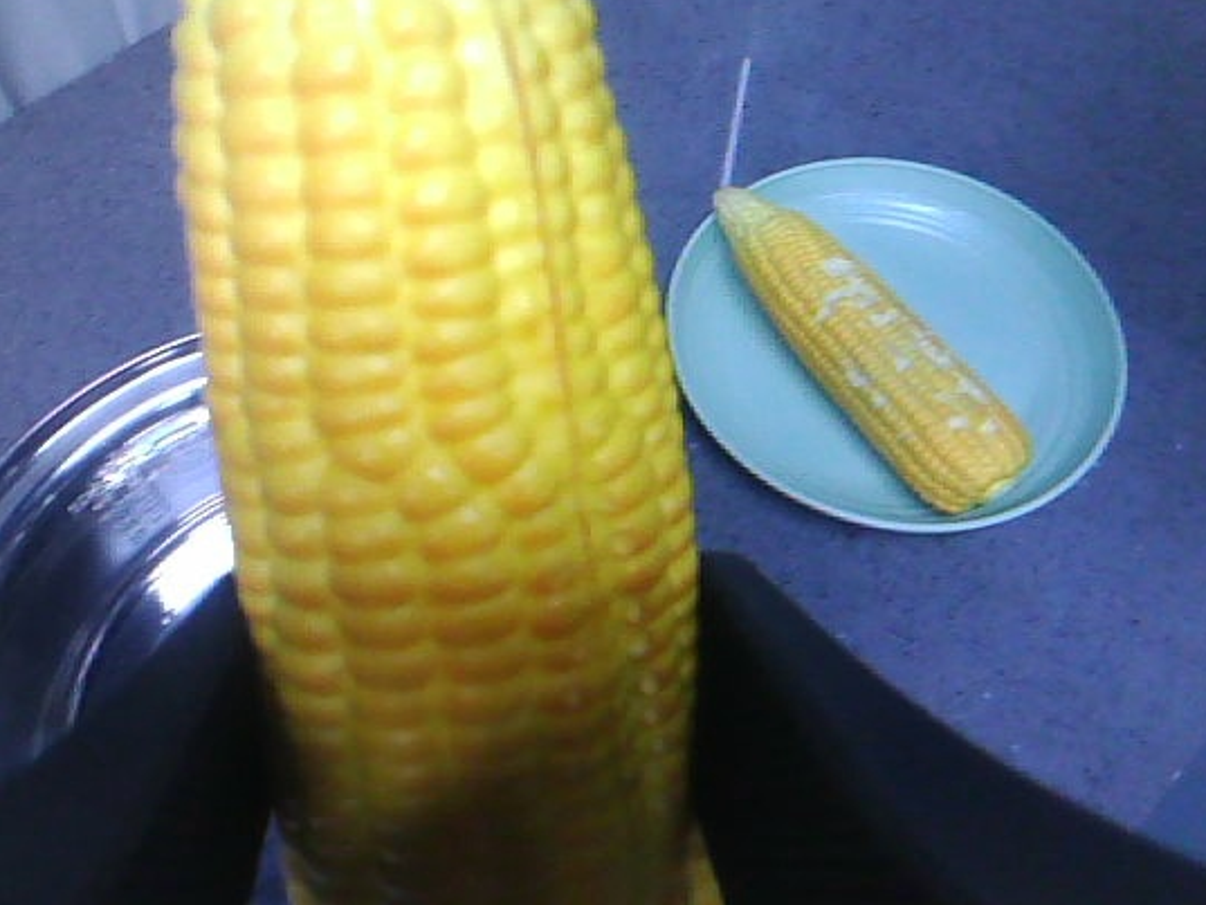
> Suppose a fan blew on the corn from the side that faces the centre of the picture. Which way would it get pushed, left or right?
right
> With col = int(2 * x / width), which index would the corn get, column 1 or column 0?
column 1
